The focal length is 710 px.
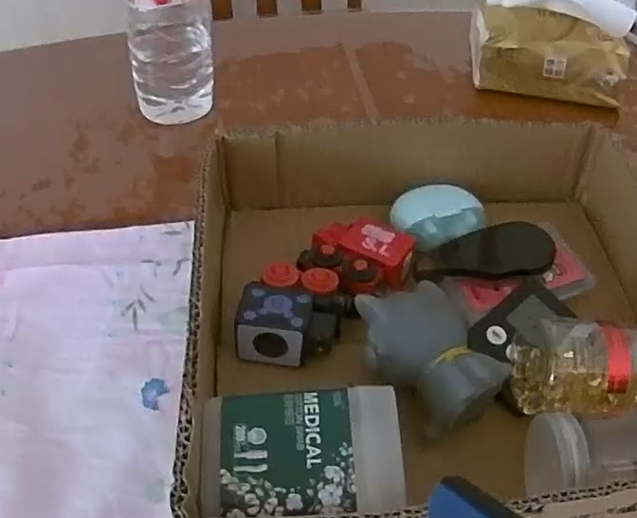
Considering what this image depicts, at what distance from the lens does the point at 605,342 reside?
303mm

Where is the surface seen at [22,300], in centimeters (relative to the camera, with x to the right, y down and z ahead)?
(-17.6, 2.3, 39.4)

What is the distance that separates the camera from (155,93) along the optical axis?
511 mm

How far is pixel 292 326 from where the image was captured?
0.328m

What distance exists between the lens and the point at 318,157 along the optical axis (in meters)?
0.418

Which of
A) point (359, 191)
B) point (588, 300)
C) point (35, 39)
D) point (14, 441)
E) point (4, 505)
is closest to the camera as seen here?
point (4, 505)

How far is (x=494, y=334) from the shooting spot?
13.67 inches

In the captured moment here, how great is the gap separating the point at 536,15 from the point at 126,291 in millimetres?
395

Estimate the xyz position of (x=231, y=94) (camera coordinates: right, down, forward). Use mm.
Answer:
(-68, -134, 559)

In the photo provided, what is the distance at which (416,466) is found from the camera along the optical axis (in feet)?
1.032

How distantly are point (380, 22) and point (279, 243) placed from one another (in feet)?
1.081

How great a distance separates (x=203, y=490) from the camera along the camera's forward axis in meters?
0.263

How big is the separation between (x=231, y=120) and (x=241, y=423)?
309 mm

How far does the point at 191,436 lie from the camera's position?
25.6cm

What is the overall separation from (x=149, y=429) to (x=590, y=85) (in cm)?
43.8

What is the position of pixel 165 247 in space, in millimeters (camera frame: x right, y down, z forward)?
(-94, -8, 428)

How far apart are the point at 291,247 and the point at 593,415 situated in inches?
8.00

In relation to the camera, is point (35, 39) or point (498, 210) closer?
point (498, 210)

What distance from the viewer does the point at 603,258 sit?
415 mm

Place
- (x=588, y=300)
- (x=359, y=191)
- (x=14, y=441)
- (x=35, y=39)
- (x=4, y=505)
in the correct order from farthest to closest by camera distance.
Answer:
(x=35, y=39) → (x=359, y=191) → (x=588, y=300) → (x=14, y=441) → (x=4, y=505)

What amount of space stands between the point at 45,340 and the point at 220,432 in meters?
0.151

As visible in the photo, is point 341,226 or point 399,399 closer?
point 399,399
